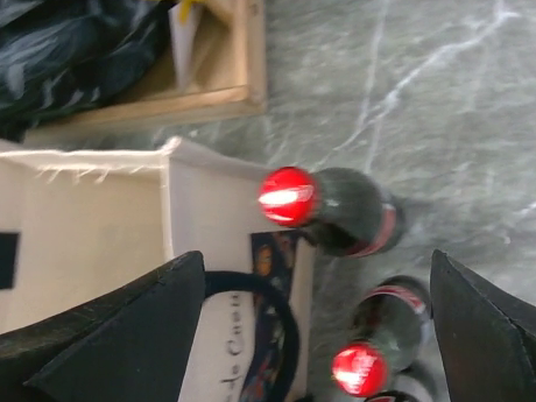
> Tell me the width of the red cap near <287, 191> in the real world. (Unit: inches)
1.0 inches
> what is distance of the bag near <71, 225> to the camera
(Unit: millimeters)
338 millimeters
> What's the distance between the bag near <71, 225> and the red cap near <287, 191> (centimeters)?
22.1 centimeters
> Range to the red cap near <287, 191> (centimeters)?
20.2 centimeters
